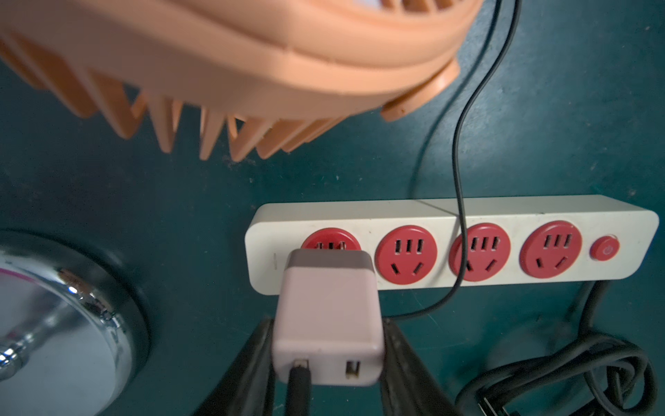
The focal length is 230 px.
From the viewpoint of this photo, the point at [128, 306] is 16.3 cm away.
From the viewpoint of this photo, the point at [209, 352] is 18.7 cm away.
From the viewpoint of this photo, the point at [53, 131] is 13.1 cm away.
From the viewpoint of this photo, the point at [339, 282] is 9.2 cm away.
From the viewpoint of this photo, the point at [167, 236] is 15.5 cm away.
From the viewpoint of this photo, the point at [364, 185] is 15.3 cm away.
